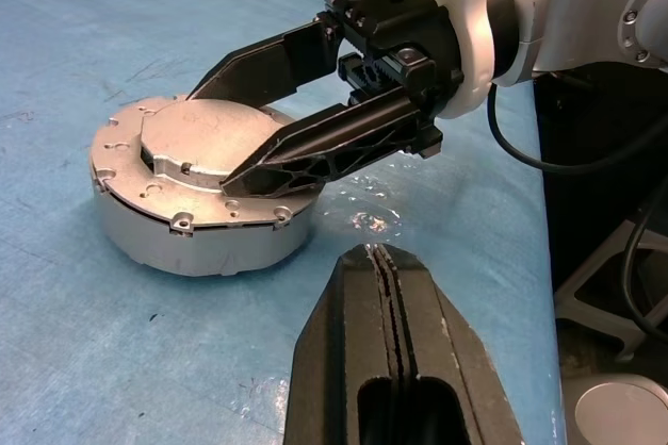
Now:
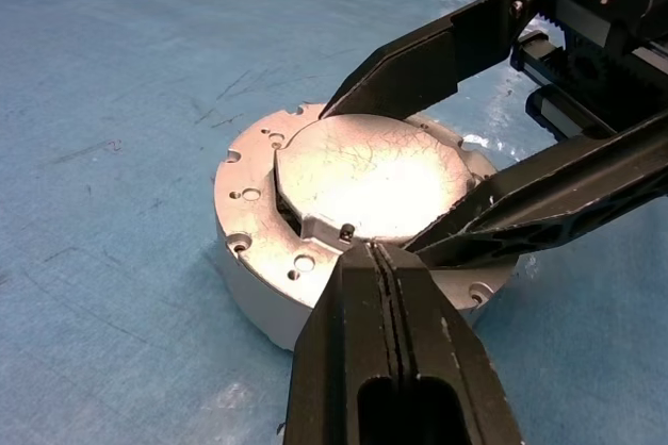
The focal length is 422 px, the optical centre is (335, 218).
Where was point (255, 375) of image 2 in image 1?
[137, 284]
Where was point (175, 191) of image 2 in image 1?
[82, 155]
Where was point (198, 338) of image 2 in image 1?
[94, 260]
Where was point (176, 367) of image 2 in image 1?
[75, 279]
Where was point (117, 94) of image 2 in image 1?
[31, 71]
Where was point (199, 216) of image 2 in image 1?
hidden
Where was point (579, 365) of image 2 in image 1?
hidden
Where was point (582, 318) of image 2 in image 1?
hidden
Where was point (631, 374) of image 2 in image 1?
hidden
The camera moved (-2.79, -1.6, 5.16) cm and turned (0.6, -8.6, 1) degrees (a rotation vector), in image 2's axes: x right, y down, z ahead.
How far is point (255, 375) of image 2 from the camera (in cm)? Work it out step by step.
Match in image 1: (137, 284)
Lens distortion: small
Without the rotation = (137, 284) rotated by (-0.6, 8.6, -1) degrees = (211, 287)
Parallax in y = 287 - 375 = -88 px
Pixels from centre = 287 - 218 = 69 px
Depth = (focal length * move down - pixels from centre * move ahead) / parallax = (422 * (-1.6) - 69 * 5.16) / (-88) = (-675.2 - 356.04) / (-88) = -1031.24 / (-88) = 11.7 cm
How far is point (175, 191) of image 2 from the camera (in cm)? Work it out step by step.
Match in image 1: (82, 155)
Lens distortion: small
Without the rotation = (82, 155) rotated by (-0.6, 8.6, -1) degrees = (161, 168)
Parallax in y = 168 - 191 = -23 px
Pixels from centre = 168 - 218 = -50 px
Depth = (focal length * move down - pixels from centre * move ahead) / parallax = (422 * (-1.6) - (-50) * 5.16) / (-23) = (-675.2 - (-258)) / (-23) = -417.2 / (-23) = 18.1 cm
